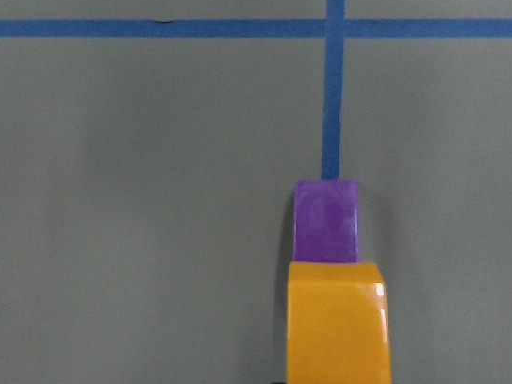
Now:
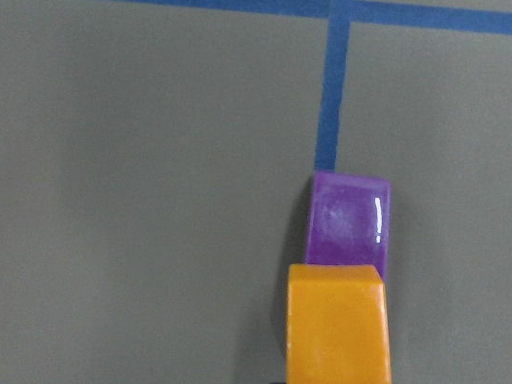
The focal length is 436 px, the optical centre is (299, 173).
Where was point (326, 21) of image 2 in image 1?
[323, 39]
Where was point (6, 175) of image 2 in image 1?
[67, 189]
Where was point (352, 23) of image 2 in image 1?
[345, 39]
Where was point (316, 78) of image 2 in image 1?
[318, 89]
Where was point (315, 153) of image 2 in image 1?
[321, 153]
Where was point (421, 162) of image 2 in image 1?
[414, 155]
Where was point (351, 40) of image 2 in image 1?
[346, 53]
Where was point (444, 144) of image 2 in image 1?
[434, 138]
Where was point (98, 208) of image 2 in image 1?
[143, 212]
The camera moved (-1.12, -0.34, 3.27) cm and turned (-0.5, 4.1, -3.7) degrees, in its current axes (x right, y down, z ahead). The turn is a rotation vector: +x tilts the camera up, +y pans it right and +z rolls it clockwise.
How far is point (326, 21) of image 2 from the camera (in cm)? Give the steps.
Same point in image 1: (323, 39)
Lens distortion: small
Without the rotation = (323, 39) rotated by (0.5, -4.1, 3.7) degrees = (301, 36)
Shift in x = 301 - 326 = -25 px
Pixels from centre = 301 - 299 = 2 px
Depth = (focal length · move right - pixels from centre · move ahead) / shift = (436 · (-1.12) - 2 · 3.27) / (-25) = (-488.32 - 6.54) / (-25) = -494.86 / (-25) = 19.8 cm
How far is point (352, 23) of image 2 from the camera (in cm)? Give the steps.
Same point in image 1: (345, 39)
Lens distortion: small
Without the rotation = (345, 39) rotated by (0.5, -4.1, 3.7) degrees = (322, 38)
Shift in x = 322 - 352 = -30 px
Pixels from centre = 322 - 299 = 23 px
Depth = (focal length · move right - pixels from centre · move ahead) / shift = (436 · (-1.12) - 23 · 3.27) / (-30) = (-488.32 - 75.21) / (-30) = -563.53 / (-30) = 18.8 cm
